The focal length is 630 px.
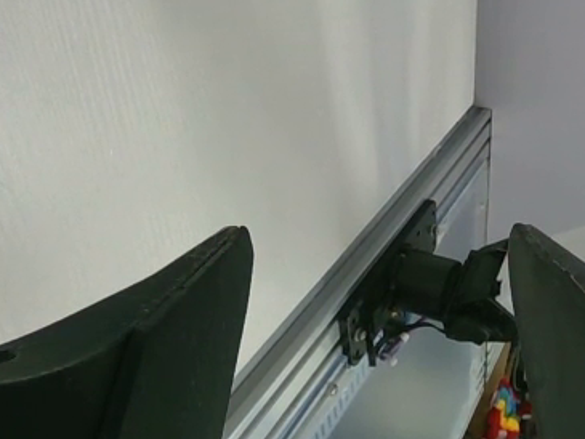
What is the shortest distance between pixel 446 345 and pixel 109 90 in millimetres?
713

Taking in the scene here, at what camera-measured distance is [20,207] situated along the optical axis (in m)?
0.272

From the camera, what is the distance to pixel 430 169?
26.91 inches

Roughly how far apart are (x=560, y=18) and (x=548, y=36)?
0.086 ft

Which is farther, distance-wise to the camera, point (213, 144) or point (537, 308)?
point (213, 144)

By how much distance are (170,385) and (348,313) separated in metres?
0.465

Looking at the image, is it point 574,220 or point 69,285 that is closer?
point 69,285

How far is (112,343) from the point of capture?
0.278ft

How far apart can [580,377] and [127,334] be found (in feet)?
0.217

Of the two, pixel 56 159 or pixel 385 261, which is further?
pixel 385 261

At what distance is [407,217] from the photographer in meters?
0.633

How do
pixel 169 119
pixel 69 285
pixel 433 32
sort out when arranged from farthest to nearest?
1. pixel 433 32
2. pixel 169 119
3. pixel 69 285

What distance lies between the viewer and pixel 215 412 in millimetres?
125

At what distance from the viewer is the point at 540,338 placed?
0.376 ft

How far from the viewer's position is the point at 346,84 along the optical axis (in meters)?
0.473

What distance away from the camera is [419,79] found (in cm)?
59.3

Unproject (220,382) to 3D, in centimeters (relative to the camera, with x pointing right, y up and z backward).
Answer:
(-1.4, -3.1, -12.8)

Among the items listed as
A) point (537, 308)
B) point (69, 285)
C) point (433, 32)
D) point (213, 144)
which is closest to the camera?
point (537, 308)

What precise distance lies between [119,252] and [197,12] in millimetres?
128

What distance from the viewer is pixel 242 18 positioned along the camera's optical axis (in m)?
0.354

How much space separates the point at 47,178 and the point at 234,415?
0.245 metres

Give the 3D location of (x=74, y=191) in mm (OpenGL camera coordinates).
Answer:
(-96, 13, -292)

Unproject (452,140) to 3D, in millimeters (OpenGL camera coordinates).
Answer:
(194, 96, -738)
